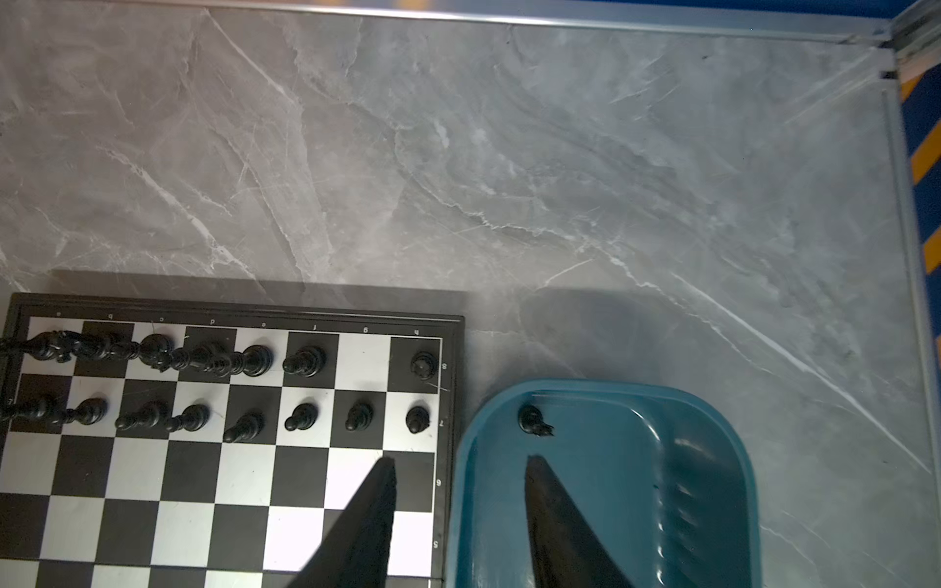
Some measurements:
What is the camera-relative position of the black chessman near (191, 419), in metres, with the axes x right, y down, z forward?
(-0.172, 0.081, 0.211)
